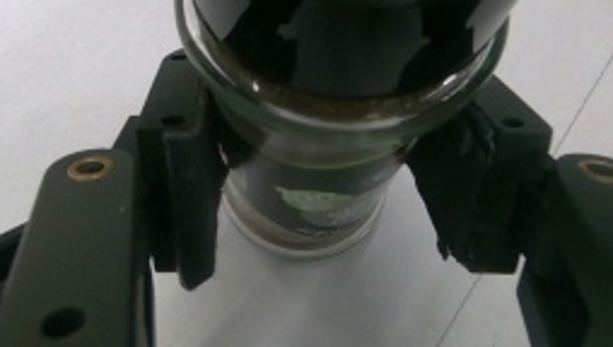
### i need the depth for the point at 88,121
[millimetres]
I'd say 138 millimetres.

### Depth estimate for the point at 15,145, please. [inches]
Depth: 5.3 inches.

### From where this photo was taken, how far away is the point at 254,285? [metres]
Estimated at 0.127 metres.

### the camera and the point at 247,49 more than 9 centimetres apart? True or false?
false

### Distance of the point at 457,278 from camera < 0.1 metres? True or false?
false

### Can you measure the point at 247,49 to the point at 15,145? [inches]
The distance is about 4.4 inches.

